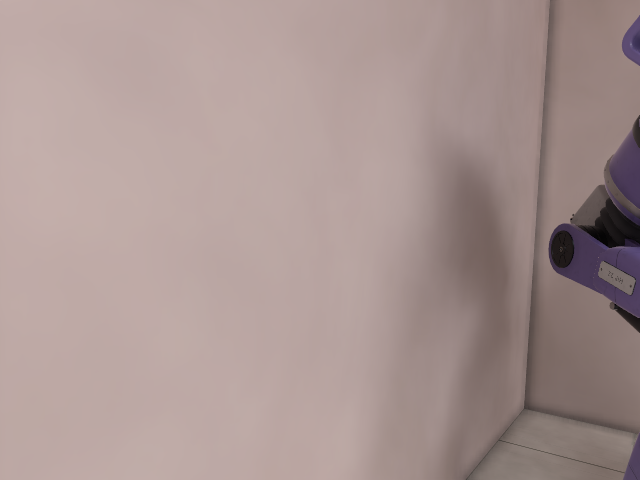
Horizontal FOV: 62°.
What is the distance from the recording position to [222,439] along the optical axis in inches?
19.92

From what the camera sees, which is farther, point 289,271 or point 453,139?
point 453,139

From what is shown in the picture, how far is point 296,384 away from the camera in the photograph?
1.982 feet

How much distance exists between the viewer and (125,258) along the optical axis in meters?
0.403

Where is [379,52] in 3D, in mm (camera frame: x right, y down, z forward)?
(80, -252, 720)

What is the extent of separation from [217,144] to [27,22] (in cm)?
17.7

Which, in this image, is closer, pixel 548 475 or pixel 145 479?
pixel 145 479

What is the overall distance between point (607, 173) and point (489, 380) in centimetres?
56.3

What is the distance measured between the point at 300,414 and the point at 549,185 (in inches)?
50.34

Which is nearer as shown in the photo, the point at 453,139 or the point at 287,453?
the point at 287,453

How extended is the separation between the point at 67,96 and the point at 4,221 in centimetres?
9.2

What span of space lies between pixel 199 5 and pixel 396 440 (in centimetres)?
68.9

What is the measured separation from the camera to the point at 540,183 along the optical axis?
162.6 cm

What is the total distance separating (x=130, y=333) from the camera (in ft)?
1.347

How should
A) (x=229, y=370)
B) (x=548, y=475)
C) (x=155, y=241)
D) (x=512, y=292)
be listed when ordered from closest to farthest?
(x=155, y=241), (x=229, y=370), (x=548, y=475), (x=512, y=292)

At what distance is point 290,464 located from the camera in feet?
1.982

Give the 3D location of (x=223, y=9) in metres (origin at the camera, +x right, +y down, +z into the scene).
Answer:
(-0.085, -0.203, 0.472)

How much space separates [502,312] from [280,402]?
36.70 inches

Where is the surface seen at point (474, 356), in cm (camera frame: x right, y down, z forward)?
(34.0, 25.6, 118.0)

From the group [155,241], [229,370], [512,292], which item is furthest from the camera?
[512,292]

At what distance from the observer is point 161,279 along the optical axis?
1.419 ft

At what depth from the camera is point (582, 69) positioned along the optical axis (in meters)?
1.560

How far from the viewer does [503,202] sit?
1.304 m
